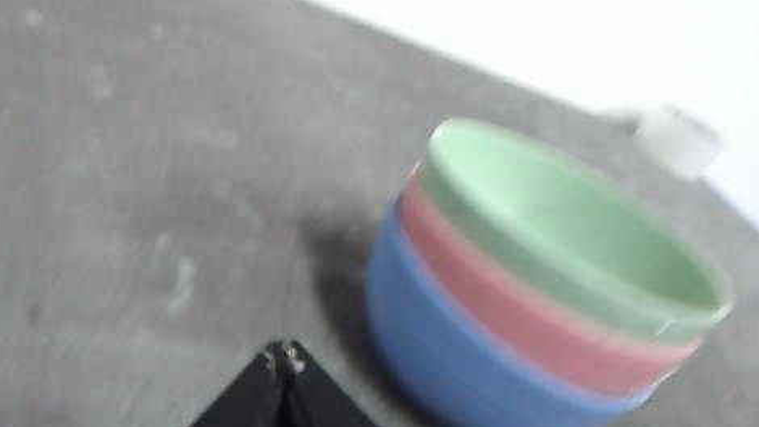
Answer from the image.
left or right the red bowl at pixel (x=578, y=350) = right
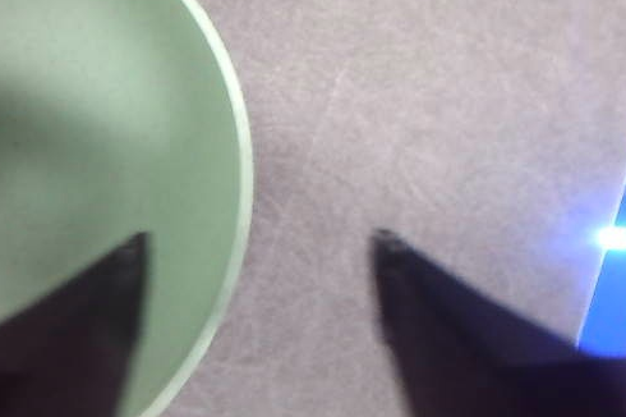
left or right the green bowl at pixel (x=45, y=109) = left
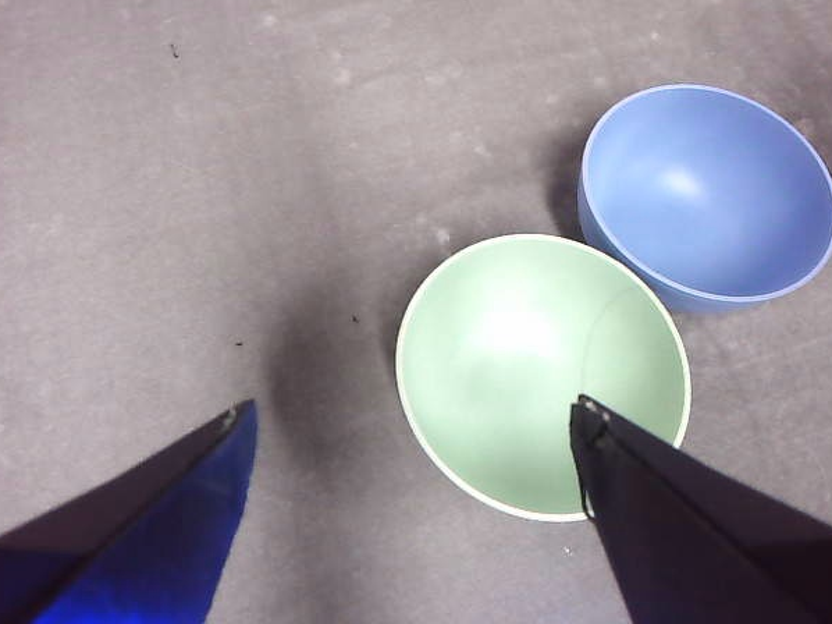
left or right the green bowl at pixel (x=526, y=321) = right
